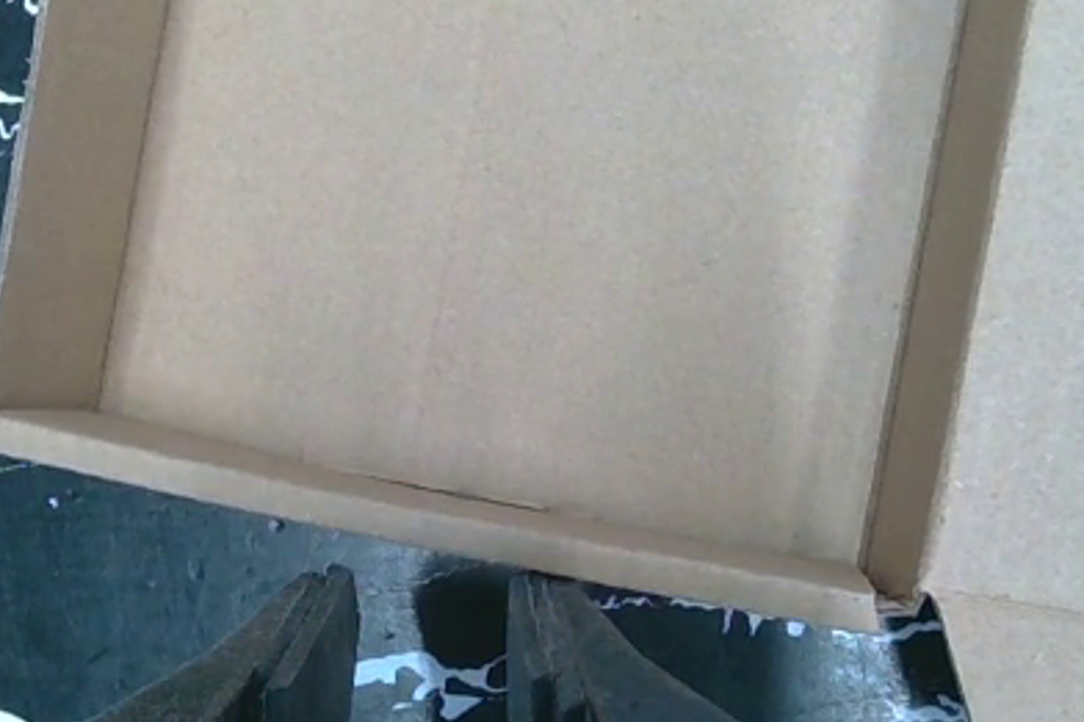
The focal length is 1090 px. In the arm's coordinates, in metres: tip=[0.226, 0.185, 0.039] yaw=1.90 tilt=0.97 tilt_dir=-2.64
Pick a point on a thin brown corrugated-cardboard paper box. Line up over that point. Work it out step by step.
Thin brown corrugated-cardboard paper box: at (789, 206)
Going straight down, the gripper lands at: (464, 587)
Error right in the picture ≈ 0.051 m
Error up in the picture ≈ 0.057 m
Picture right, in the arm's axes = (cos(yaw), sin(yaw)) = (cos(1.90), sin(1.90)) = (-0.323, 0.946)
Picture up, in the arm's axes = (-sin(yaw), cos(yaw)) = (-0.946, -0.323)
Move = error right × picture right + error up × picture up = 0.051 × (-0.323, 0.946) + 0.057 × (-0.946, -0.323) = (-0.070, 0.030) m
Target = tip + move = (0.226, 0.185) + (-0.070, 0.030) = (0.156, 0.215) m
Distance to move = √((-0.070)² + 0.030²) = 0.076 m
Lined up before the move (within 0.02 m)? 0.076 ≥ 0.02, so no
